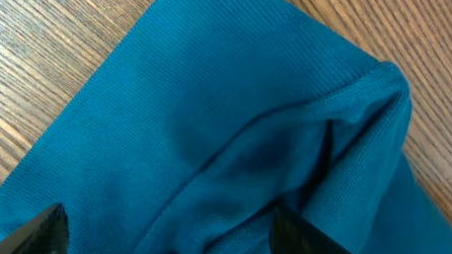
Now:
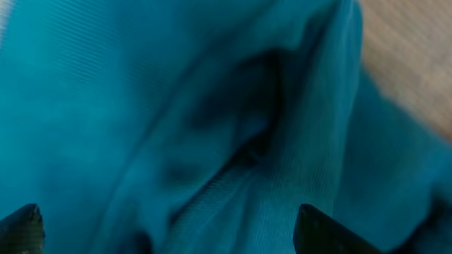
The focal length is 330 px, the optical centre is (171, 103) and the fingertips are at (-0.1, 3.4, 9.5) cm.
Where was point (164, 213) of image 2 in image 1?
[200, 239]
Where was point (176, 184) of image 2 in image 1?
[217, 216]
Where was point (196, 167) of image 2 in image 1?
[238, 204]
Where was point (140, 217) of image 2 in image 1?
[178, 237]
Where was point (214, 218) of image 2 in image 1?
[244, 253]
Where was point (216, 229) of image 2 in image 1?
out of view
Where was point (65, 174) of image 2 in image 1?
[128, 185]
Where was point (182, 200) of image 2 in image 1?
[219, 232]
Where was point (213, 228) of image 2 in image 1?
out of view
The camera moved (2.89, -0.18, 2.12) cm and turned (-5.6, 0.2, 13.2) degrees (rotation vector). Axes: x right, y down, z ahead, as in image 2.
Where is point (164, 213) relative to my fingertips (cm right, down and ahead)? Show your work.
Match in image 1: (200, 239)
Lens distortion: small
With the camera's turn undone = (200, 239) rotated by (5.6, -0.2, -13.2) degrees = (224, 193)
Parallax in x = 224 - 164 = 60 px
Pixels from centre = 224 - 171 = 53 px
Depth = (focal length * move right - pixels from centre * move ahead) / parallax = (330 * 2.89 - 53 * 2.12) / 60 = (953.7 - 112.36) / 60 = 841.34 / 60 = 14.0 cm
Right of the camera = (x - centre x) * depth / focal length = (164 - 171) * 14.0 / 330 = -0.3 cm
Down from the camera = (y - centre y) * depth / focal length = (213 - 103) * 14.0 / 330 = 4.7 cm
Offset = (right, down, depth) - fingertips = (-0.3, 4.7, 14.0) - (-0.1, 3.4, 9.5) = (-0.2, 1.3, 4.5) cm
Between the fingers? no
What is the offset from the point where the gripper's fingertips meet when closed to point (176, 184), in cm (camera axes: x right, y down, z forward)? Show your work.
Match in image 1: (217, 216)
Lens distortion: small
With the camera's turn undone = (217, 216) rotated by (5.6, -0.2, -13.2) degrees = (235, 168)
Parallax in x = 235 - 176 = 59 px
Pixels from centre = 235 - 171 = 64 px
Depth = (focal length * move right - pixels from centre * move ahead) / parallax = (330 * 2.89 - 64 * 2.12) / 59 = (953.7 - 135.68) / 59 = 818.02 / 59 = 13.9 cm
Right of the camera = (x - centre x) * depth / focal length = (176 - 171) * 13.9 / 330 = 0.2 cm
Down from the camera = (y - centre y) * depth / focal length = (184 - 103) * 13.9 / 330 = 3.4 cm
Offset = (right, down, depth) - fingertips = (0.2, 3.4, 13.9) - (-0.1, 3.4, 9.5) = (0.3, 0.0, 4.4) cm
Between the fingers? no
